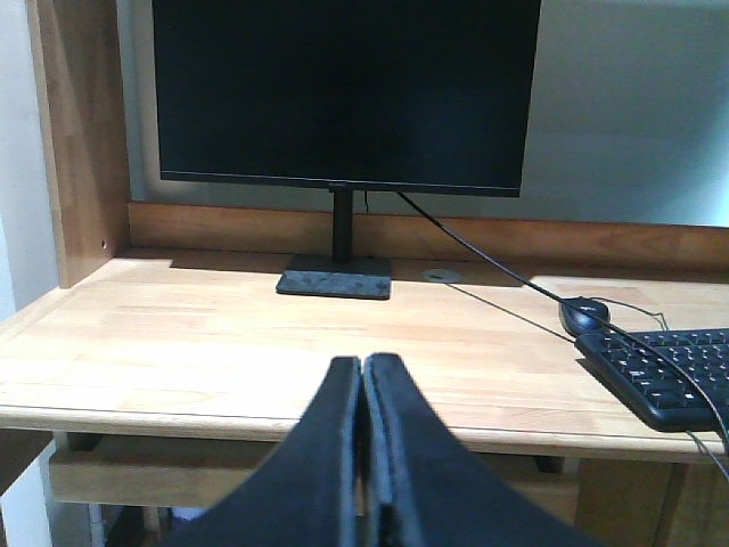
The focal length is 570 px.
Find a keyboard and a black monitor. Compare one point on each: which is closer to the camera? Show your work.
Keyboard: at (666, 369), depth ≈ 61.4 cm
Black monitor: at (343, 96), depth ≈ 83.2 cm
Comparison: 61.4 < 83.2
Answer: keyboard
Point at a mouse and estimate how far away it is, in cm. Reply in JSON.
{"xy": [583, 319], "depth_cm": 75.1}
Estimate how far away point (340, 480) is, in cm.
7.2
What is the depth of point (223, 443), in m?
0.582
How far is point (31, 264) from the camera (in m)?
0.841
